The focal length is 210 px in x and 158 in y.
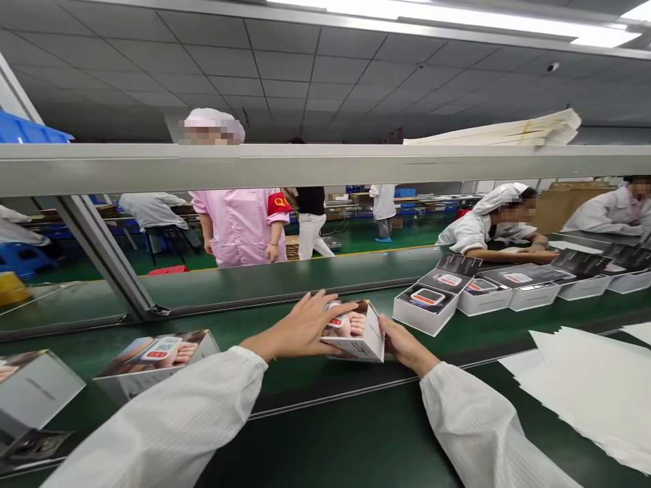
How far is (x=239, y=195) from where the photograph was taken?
1.115 metres

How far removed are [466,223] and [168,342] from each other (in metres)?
1.239

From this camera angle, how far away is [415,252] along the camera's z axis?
4.048ft

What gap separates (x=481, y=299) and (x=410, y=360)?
331 millimetres

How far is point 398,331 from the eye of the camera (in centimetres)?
38.3

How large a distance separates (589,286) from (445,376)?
678 millimetres

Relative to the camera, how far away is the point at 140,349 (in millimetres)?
390

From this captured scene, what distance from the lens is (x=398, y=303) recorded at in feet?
1.720

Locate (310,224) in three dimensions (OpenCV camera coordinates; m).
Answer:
(-0.133, -0.243, 2.065)

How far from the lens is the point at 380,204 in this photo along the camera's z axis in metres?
3.099

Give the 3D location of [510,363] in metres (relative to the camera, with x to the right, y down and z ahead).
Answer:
(0.371, 0.319, 0.388)

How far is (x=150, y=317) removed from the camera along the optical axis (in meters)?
0.672

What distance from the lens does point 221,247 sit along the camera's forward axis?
1275mm

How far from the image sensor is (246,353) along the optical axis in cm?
28.3

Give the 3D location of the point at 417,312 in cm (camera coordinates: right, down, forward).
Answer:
(22.2, 21.8, 49.0)
